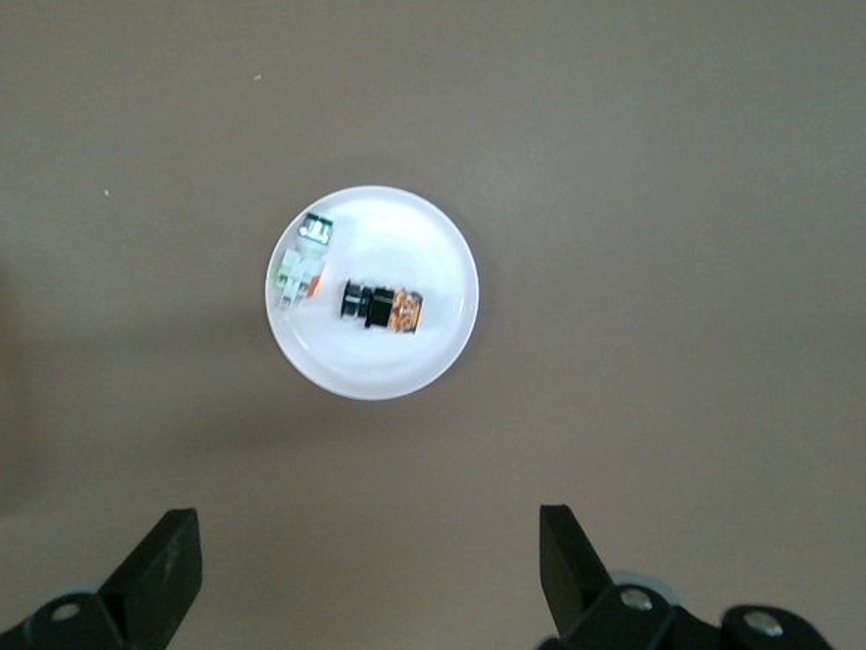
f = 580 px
For the tool tip to get to the white plate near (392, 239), move it 0.1 cm right, 8.0 cm up and 35.7 cm forward.
